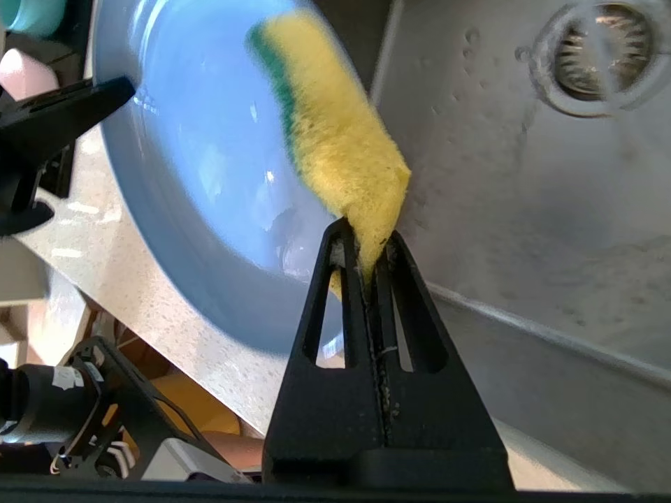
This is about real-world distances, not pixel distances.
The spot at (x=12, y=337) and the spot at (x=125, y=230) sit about 276.6 centimeters from each other.
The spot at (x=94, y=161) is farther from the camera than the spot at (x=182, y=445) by 8.1 centimeters.
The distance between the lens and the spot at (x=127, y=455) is 50.1 centimeters.
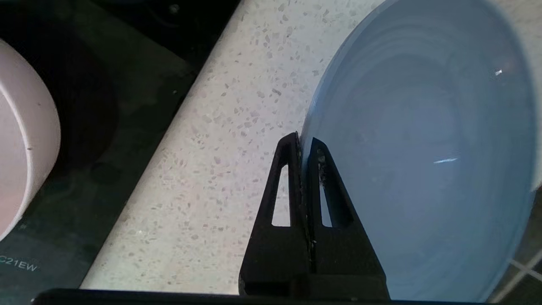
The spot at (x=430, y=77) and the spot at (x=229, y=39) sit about 12.5 centimeters from each other.
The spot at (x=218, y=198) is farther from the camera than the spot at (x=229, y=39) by 3.0 centimeters.
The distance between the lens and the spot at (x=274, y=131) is 17.5 centimeters.
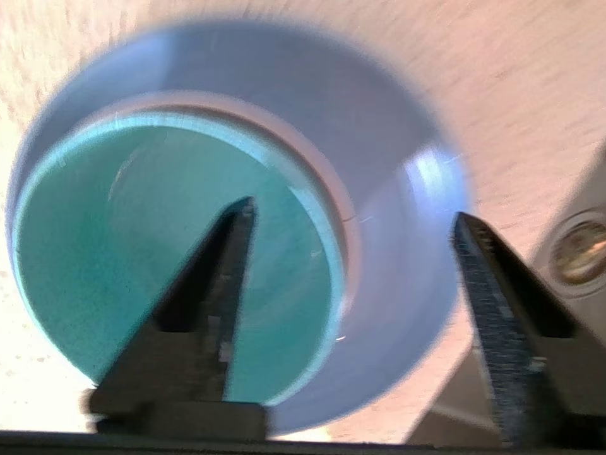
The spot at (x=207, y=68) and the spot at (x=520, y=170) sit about 16.2 centimeters from each other.
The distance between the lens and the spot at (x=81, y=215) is 17.6 centimeters.
